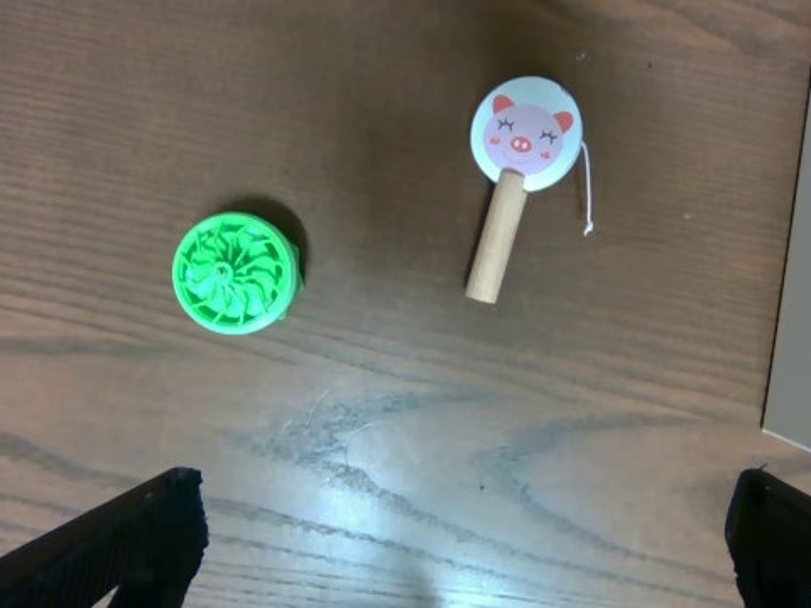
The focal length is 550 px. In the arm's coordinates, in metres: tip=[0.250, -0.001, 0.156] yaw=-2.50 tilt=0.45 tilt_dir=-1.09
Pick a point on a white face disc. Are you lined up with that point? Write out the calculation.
White face disc: at (527, 119)
Going straight down, the gripper lands at: (429, 371)
Gap right in the picture ≈ 0.041 m
Gap up in the picture ≈ 0.114 m
Picture right, in the arm's axes = (cos(yaw), sin(yaw)) = (cos(-2.50), sin(-2.50)) = (-0.801, -0.598)
Picture up, in the arm's axes = (-sin(yaw), cos(yaw)) = (0.598, -0.801)
Move = gap right × picture right + gap up × picture up = 0.041 × (-0.801, -0.598) + 0.114 × (0.598, -0.801) = (0.035, -0.116) m
Goal = tip + move = (0.250, -0.001) + (0.035, -0.116) = (0.285, -0.117) m
Distance to move = √(0.035² + (-0.116)²) = 0.121 m
Lined up (within 0.02 m)? 0.121 ≥ 0.02, so no
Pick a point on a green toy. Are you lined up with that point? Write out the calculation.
Green toy: at (239, 281)
Going straight down, the gripper lands at: (429, 371)
Gap right in the picture ≈ -0.082 m
Gap up in the picture ≈ 0.041 m
Picture right, in the arm's axes = (cos(yaw), sin(yaw)) = (cos(-2.50), sin(-2.50)) = (-0.801, -0.598)
Picture up, in the arm's axes = (-sin(yaw), cos(yaw)) = (0.598, -0.801)
Move = gap right × picture right + gap up × picture up = -0.082 × (-0.801, -0.598) + 0.041 × (0.598, -0.801) = (0.090, 0.016) m
Goal = tip + move = (0.250, -0.001) + (0.090, 0.016) = (0.340, 0.015) m
Distance to move = √(0.090² + 0.016²) = 0.091 m
Lined up (within 0.02 m)? 0.091 ≥ 0.02, so no
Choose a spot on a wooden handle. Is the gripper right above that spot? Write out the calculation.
Wooden handle: at (509, 195)
Going straight down, the gripper lands at: (429, 371)
Gap right in the picture ≈ 0.033 m
Gap up in the picture ≈ 0.080 m
Picture right, in the arm's axes = (cos(yaw), sin(yaw)) = (cos(-2.50), sin(-2.50)) = (-0.801, -0.598)
Picture up, in the arm's axes = (-sin(yaw), cos(yaw)) = (0.598, -0.801)
Move = gap right × picture right + gap up × picture up = 0.033 × (-0.801, -0.598) + 0.080 × (0.598, -0.801) = (0.021, -0.084) m
Goal = tip + move = (0.250, -0.001) + (0.021, -0.084) = (0.271, -0.085) m
Distance to move = √(0.021² + (-0.084)²) = 0.087 m
Lined up (within 0.02 m)? 0.087 ≥ 0.02, so no
